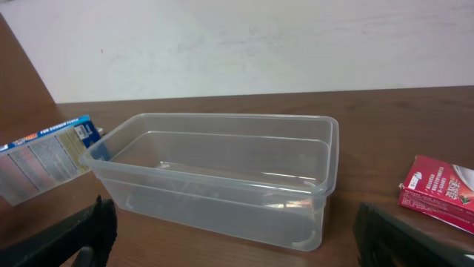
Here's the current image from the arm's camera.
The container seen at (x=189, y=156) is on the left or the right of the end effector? left
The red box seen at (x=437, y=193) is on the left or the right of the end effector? right
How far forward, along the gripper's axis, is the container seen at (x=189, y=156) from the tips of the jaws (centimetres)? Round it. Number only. 28
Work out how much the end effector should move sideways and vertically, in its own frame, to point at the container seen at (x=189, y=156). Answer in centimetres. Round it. left 8, down 13
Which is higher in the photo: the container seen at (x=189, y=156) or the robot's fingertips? The container seen at (x=189, y=156).
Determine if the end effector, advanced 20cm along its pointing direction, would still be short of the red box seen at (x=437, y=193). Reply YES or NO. NO.
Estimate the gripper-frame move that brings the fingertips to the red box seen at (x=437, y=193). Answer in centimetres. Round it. right 21, down 9, forward 13
